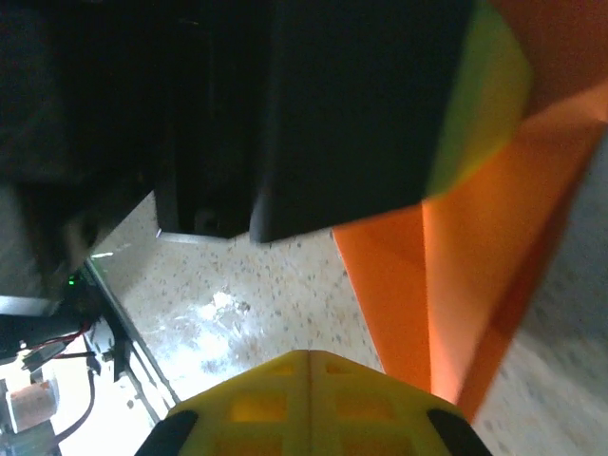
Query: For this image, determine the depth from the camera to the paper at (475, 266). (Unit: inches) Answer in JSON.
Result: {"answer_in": 4.1}
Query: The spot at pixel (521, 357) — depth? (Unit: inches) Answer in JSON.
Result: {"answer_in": 4.0}
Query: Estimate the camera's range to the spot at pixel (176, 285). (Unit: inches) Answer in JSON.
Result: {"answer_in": 9.9}
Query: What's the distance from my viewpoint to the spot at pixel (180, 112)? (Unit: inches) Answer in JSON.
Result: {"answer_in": 2.7}
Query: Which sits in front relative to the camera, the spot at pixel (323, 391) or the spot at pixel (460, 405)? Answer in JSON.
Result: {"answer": "spot at pixel (323, 391)"}
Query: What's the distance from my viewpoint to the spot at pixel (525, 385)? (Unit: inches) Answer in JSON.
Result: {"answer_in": 4.0}
